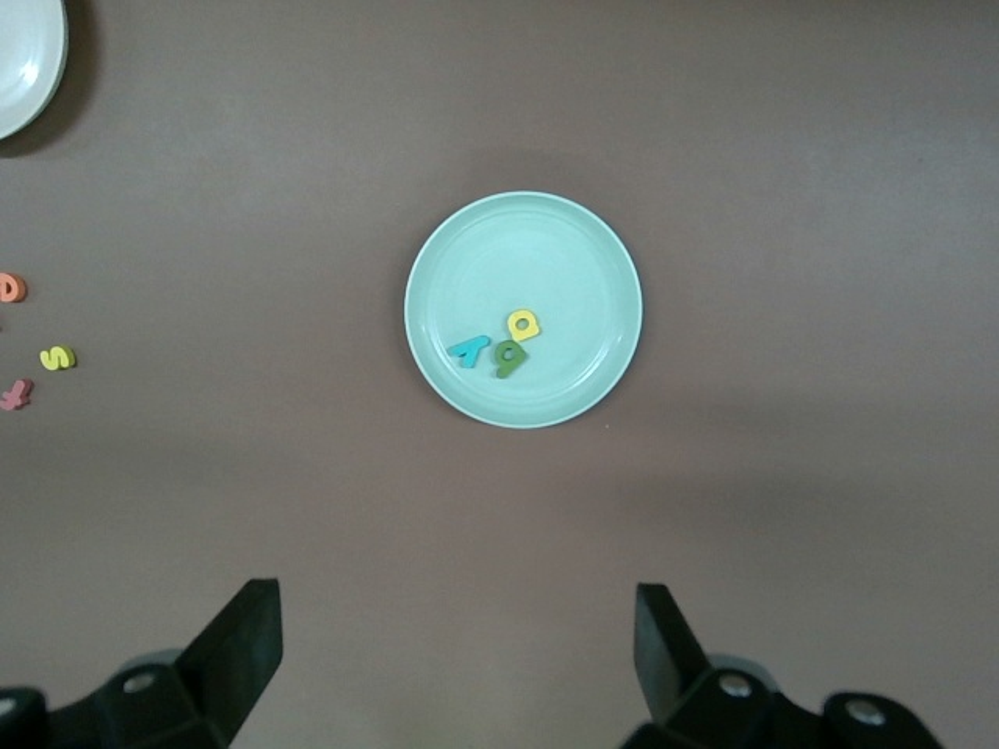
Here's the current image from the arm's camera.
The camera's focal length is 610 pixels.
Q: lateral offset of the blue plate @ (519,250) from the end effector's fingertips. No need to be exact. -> It comes to 3 centimeters right.
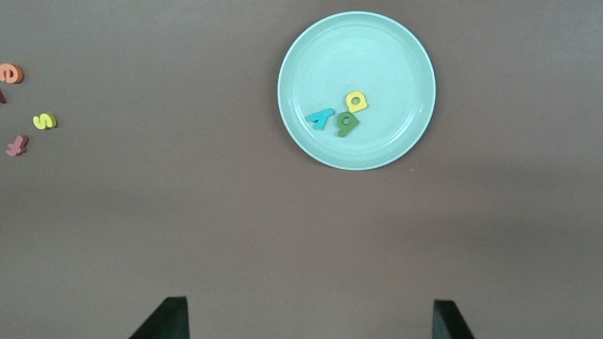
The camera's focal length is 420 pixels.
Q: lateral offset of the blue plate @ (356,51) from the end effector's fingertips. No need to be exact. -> It comes to 3 centimeters right.
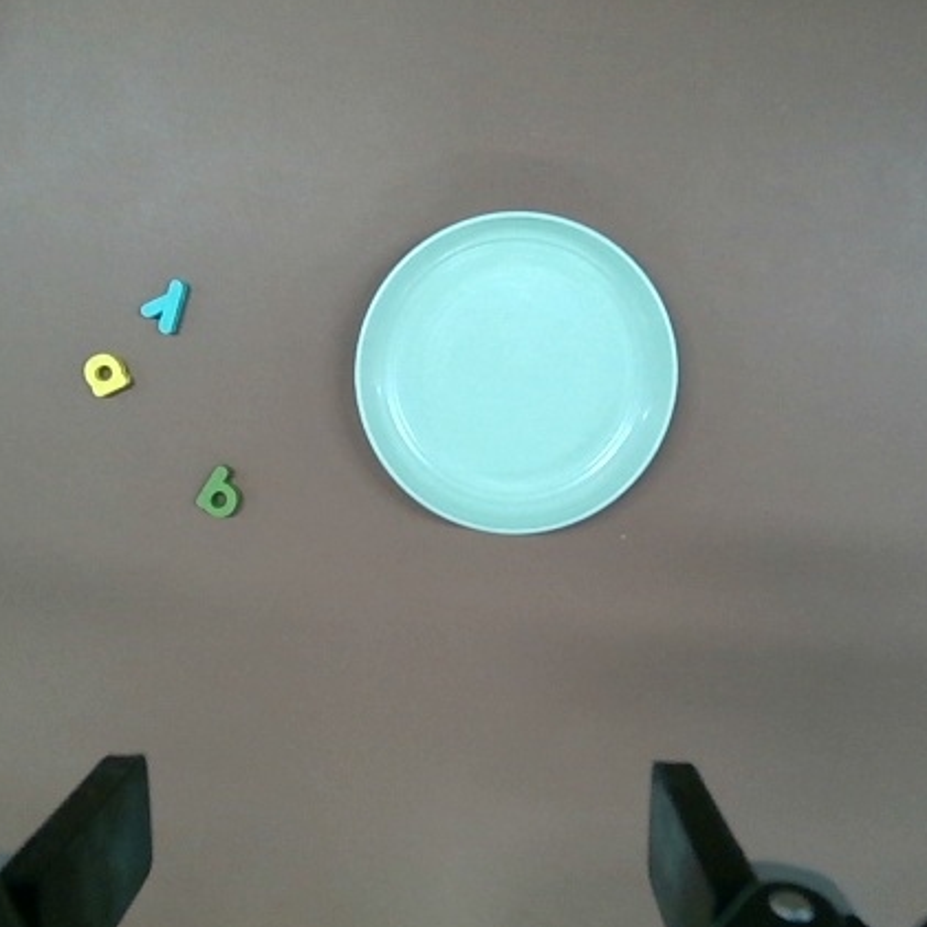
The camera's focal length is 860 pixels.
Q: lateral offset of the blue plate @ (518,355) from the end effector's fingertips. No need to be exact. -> It comes to 5 centimeters right.
